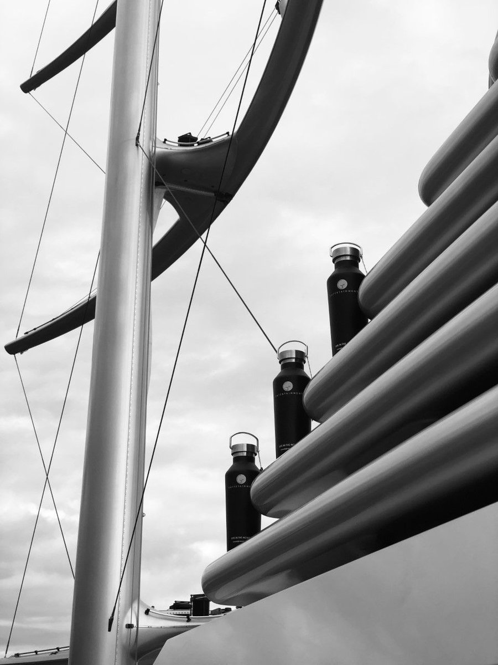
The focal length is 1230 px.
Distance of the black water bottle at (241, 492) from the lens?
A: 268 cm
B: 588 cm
A
